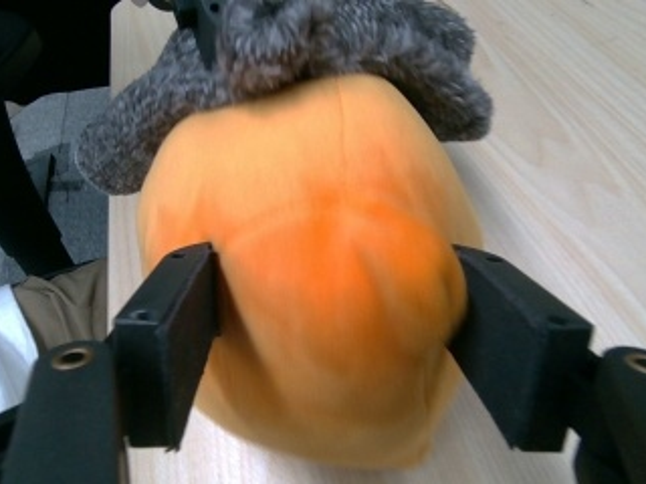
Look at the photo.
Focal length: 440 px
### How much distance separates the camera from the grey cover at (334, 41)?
approx. 4.9 inches

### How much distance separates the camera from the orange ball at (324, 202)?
approx. 3.5 inches

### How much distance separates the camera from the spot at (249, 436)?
approx. 4.3 inches

